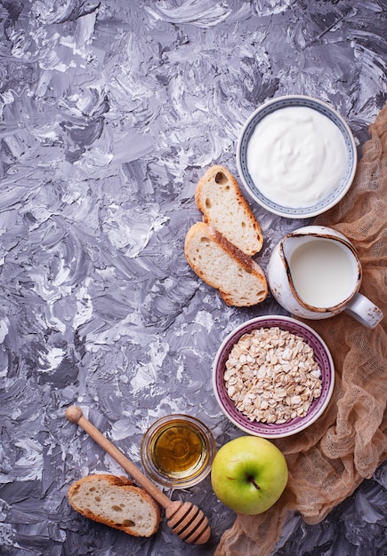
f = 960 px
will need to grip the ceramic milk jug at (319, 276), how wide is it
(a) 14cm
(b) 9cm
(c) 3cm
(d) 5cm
b
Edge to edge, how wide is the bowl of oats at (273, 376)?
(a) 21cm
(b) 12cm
b
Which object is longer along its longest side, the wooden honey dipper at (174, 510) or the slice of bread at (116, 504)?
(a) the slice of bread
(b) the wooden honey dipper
b
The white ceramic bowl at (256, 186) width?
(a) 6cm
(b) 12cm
b
